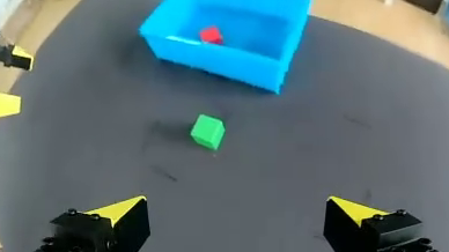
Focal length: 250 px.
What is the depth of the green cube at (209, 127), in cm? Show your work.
Real size ≈ 3.7 cm
Edge pixels: (202, 145), (214, 117)
Apparent size = √((214 − 202)² + (145 − 117)²) = 30 px
Depth = focal length × real size ÷ apparent size = 250 × 3.7 ÷ 30 = 30.8 cm
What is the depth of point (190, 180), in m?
0.300
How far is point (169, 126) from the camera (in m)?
0.337
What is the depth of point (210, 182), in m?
0.297
